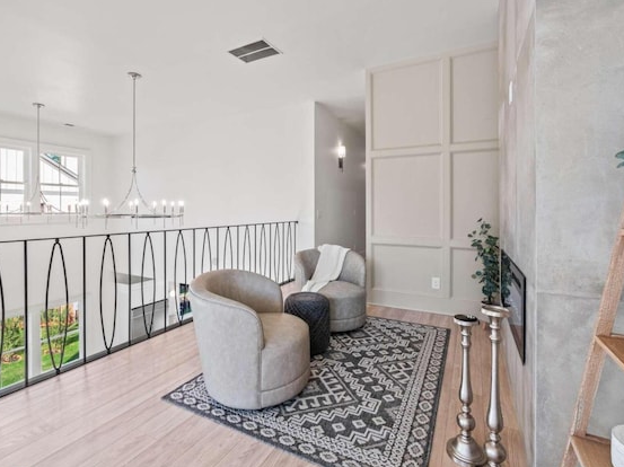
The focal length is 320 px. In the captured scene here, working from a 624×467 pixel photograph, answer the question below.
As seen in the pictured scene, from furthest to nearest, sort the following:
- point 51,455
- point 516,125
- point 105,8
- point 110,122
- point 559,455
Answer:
point 110,122 → point 105,8 → point 516,125 → point 51,455 → point 559,455

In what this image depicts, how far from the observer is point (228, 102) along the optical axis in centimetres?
508

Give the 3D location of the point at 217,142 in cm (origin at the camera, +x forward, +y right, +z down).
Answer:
(592, -174, -167)

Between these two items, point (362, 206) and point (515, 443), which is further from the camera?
point (362, 206)

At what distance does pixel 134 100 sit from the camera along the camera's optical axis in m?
4.96

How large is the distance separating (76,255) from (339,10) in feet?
22.4

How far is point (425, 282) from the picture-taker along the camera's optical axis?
3.78 metres

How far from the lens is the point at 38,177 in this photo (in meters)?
6.16

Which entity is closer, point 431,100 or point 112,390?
point 112,390

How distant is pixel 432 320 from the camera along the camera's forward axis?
3498mm

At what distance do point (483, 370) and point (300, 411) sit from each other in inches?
56.1

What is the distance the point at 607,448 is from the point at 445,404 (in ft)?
3.58

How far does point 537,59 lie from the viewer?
1.30 m

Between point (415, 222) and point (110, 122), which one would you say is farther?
point (110, 122)

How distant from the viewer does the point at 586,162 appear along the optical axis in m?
1.24

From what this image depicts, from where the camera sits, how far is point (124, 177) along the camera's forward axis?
7.22 metres

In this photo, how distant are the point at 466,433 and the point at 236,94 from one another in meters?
4.75

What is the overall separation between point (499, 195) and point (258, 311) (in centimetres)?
261

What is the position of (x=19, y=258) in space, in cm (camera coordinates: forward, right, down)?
(578, -522, 45)

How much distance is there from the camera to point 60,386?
220 cm

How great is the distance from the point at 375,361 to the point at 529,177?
175cm

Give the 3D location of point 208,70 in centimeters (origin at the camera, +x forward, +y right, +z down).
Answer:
(397, -128, -202)

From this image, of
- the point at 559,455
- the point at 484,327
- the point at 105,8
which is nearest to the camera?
the point at 559,455
